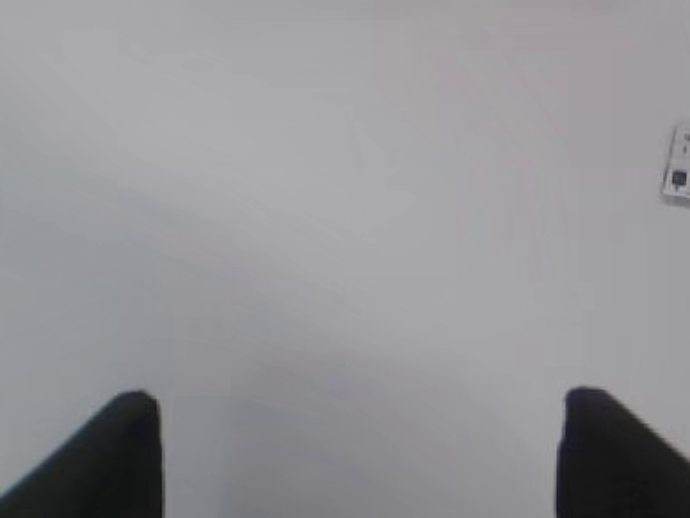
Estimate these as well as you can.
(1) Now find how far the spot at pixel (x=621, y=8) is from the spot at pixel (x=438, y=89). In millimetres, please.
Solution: Just about 73 mm.
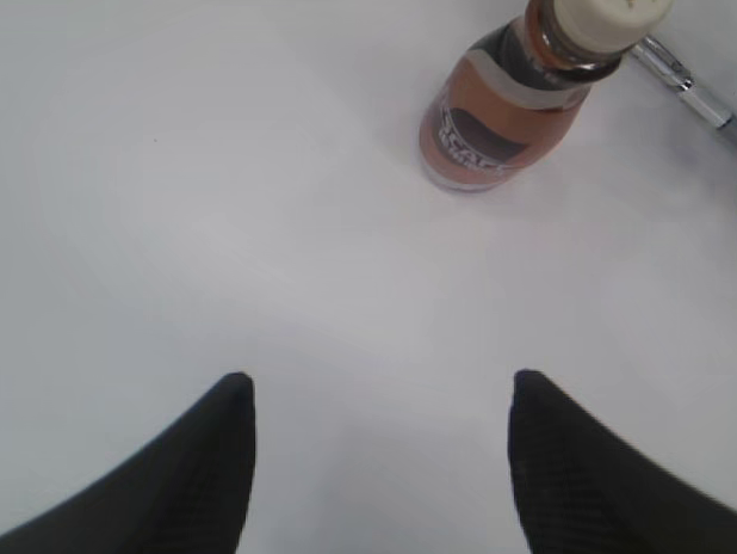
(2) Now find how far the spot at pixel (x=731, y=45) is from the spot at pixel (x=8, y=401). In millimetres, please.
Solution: Just about 439 mm.
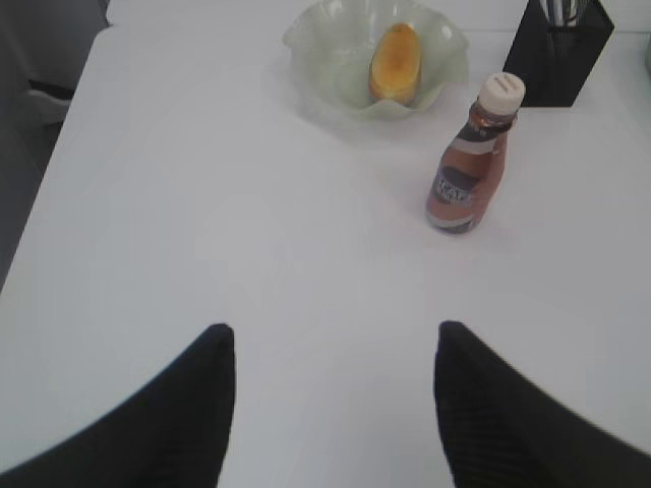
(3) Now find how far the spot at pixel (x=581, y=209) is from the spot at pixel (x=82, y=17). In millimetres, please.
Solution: Just about 1170 mm.
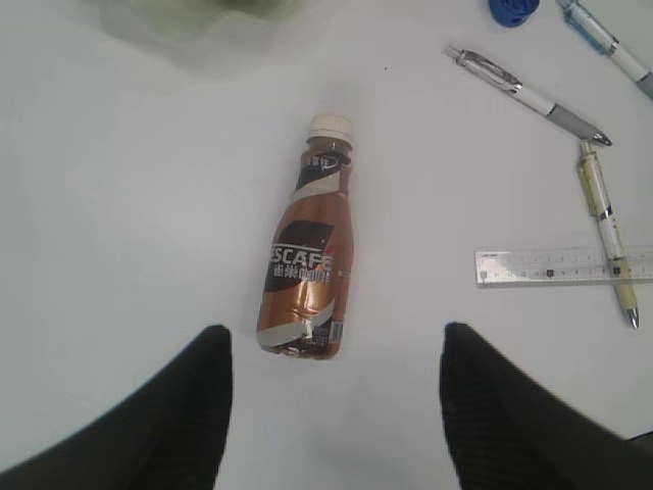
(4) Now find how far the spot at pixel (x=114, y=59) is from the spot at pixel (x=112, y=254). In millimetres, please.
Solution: Just about 145 mm.
